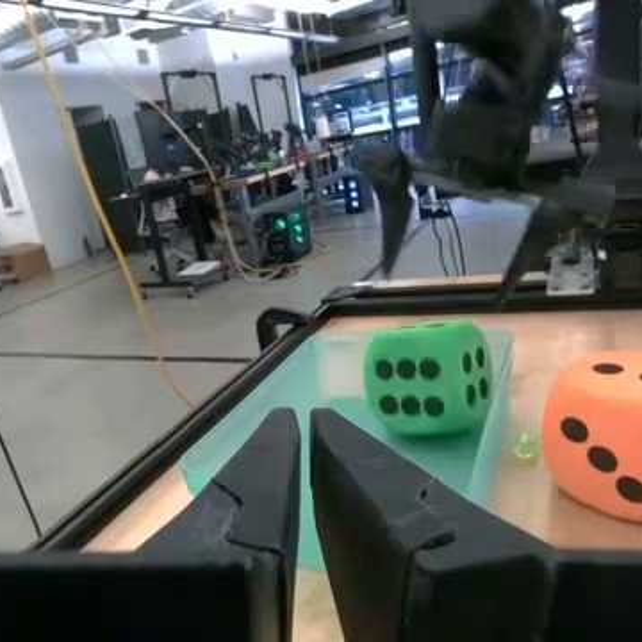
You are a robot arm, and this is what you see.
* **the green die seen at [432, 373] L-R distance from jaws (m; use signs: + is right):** 0.13
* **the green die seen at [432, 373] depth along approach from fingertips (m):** 0.31
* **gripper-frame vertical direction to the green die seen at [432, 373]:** down
